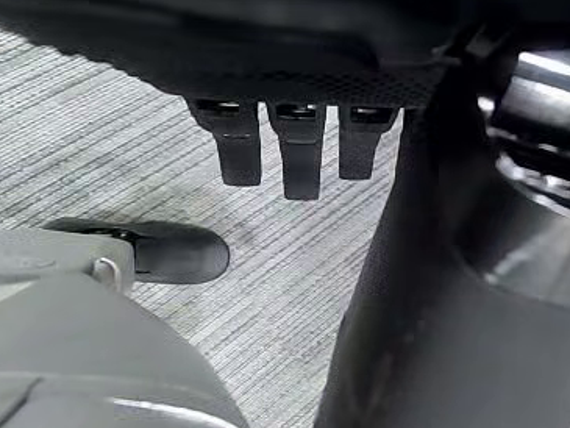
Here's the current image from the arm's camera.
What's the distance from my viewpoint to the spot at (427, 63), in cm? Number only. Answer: 7.2
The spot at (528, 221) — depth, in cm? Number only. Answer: 5.7
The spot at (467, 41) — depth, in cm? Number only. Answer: 6.3
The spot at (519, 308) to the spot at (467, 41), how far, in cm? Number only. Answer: 3.8
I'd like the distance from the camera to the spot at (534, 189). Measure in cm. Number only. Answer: 5.7
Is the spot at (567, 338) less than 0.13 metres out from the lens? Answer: yes
